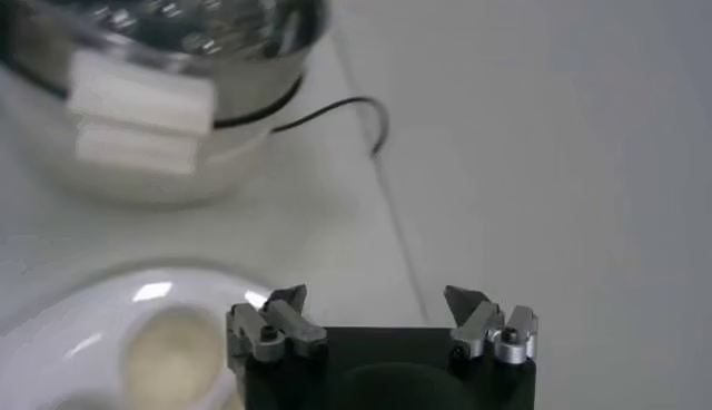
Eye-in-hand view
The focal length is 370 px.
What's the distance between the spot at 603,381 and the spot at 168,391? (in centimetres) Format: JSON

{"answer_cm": 40.8}

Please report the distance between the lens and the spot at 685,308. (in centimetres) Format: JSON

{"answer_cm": 32.7}

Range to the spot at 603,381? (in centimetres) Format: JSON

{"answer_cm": 34.8}

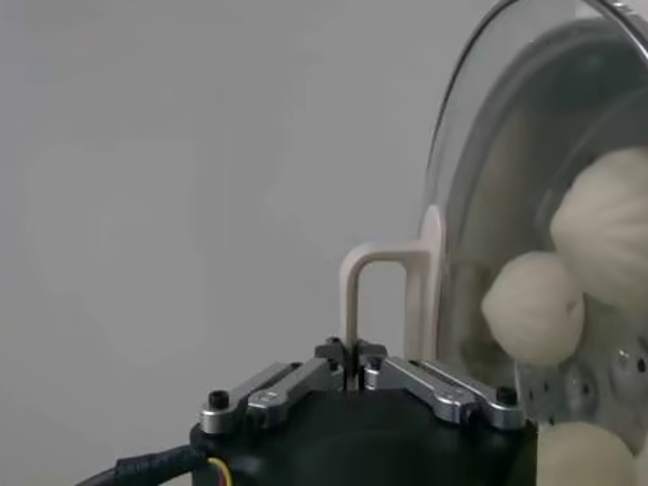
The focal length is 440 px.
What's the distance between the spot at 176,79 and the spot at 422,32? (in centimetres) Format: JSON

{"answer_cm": 29.5}

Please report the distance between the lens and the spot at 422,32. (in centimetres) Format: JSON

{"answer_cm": 49.9}

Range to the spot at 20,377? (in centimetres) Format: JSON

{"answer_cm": 58.8}

